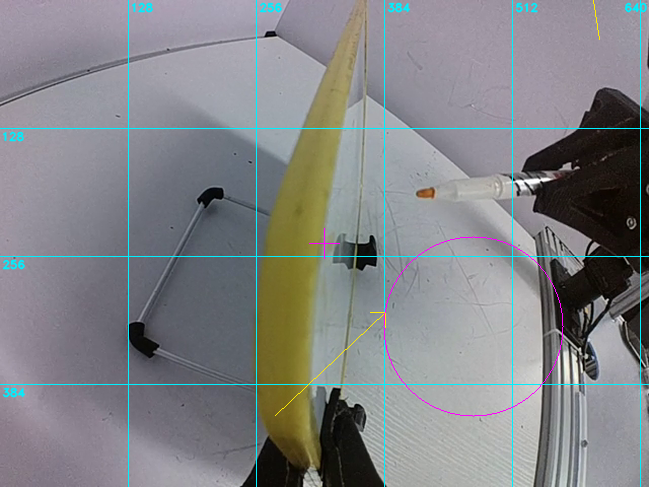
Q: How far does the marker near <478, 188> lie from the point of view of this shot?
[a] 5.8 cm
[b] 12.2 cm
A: b
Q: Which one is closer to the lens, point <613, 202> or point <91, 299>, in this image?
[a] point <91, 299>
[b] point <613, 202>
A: b
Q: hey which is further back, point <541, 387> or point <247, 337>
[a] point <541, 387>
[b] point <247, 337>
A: a
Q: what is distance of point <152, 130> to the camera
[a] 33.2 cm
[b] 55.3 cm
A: a
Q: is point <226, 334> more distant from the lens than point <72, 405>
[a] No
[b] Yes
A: b
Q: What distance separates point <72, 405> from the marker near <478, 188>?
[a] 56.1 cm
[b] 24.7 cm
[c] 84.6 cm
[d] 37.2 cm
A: b
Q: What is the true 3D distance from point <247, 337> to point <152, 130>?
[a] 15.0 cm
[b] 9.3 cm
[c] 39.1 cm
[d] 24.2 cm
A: d
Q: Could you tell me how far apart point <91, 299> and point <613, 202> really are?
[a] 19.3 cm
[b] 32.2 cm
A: b
